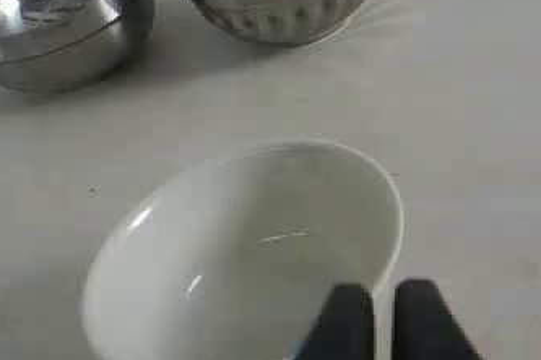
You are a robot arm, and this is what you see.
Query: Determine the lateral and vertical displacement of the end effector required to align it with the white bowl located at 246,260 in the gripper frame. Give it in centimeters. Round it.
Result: It's 6 cm to the left and 11 cm down.
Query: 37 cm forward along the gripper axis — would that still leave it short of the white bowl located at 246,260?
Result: no
